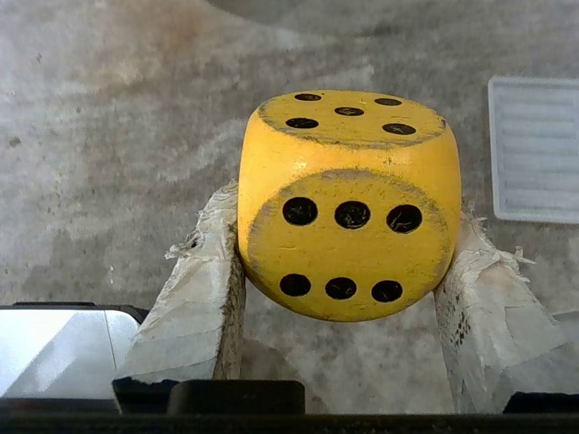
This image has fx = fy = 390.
Can you see whether point (84, 318) or point (418, 319) is farther from the camera? point (418, 319)
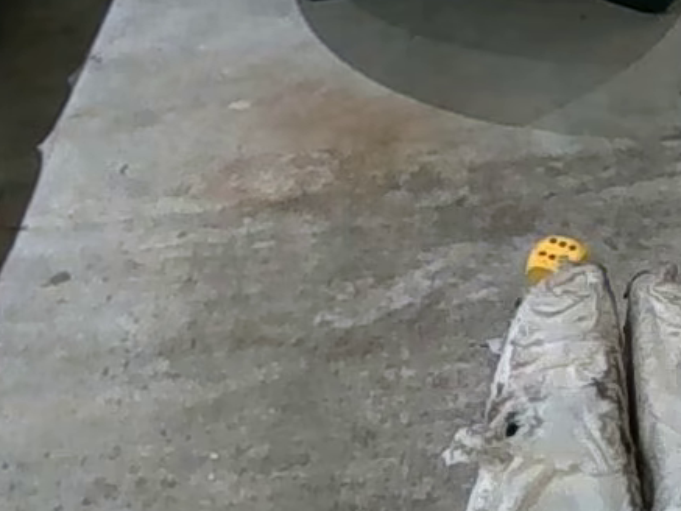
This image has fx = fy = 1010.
Can you see whether point (321, 401) or point (198, 181) is farther from the camera? point (198, 181)
